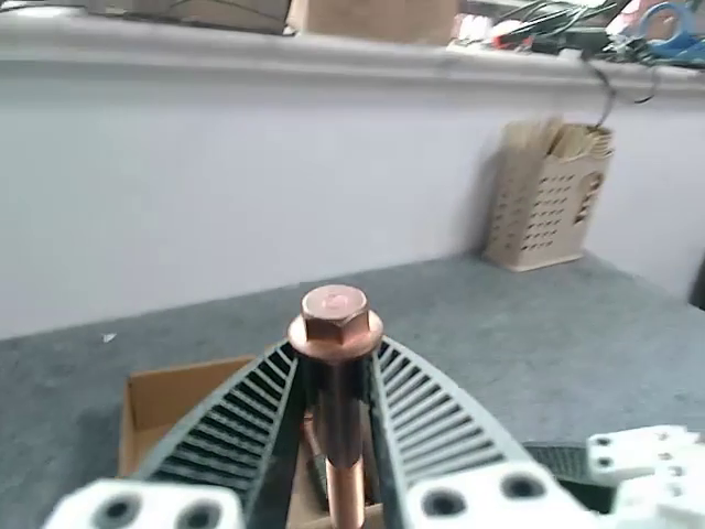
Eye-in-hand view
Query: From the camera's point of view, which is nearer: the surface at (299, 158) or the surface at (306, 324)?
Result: the surface at (306, 324)
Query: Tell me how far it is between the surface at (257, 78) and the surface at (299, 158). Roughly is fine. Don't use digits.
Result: nine centimetres
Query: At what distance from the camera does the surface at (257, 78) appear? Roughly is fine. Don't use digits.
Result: forty-four centimetres
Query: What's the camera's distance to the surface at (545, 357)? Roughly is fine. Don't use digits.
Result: fifty-one centimetres
